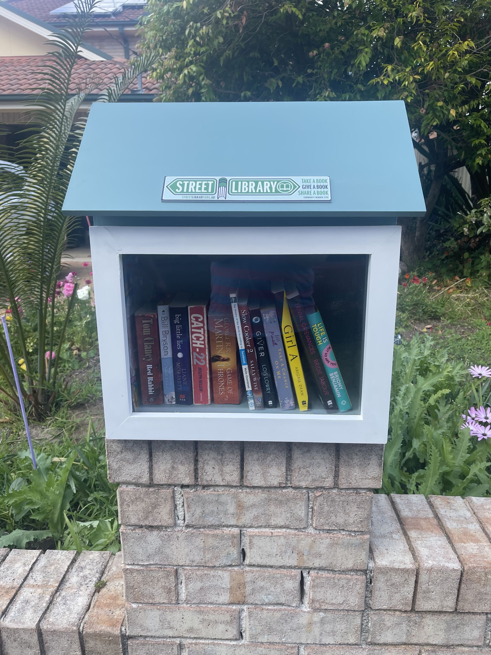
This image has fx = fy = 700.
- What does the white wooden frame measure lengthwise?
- I make the white wooden frame about 0.53 meters.
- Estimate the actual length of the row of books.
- About 0.38 meters.
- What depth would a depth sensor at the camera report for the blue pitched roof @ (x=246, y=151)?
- 1.24 meters or so.
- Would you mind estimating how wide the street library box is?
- About 0.62 meters.
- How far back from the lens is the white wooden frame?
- I'd say 1.23 meters.
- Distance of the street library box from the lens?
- The street library box sits about 1.34 meters away.
